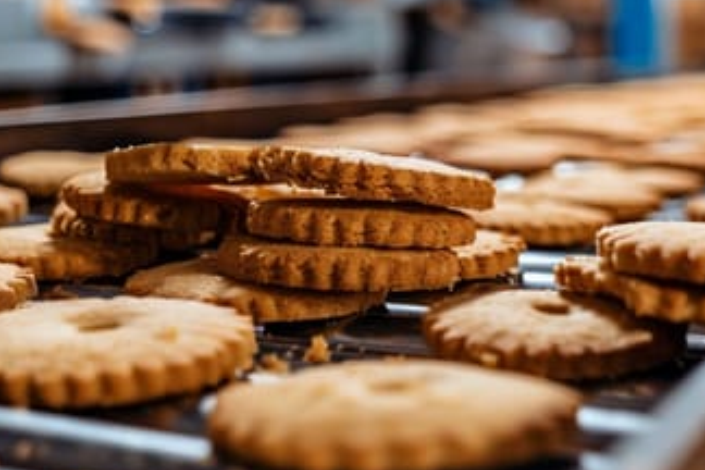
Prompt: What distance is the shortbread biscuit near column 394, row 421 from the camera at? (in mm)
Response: 351 millimeters, roughly.

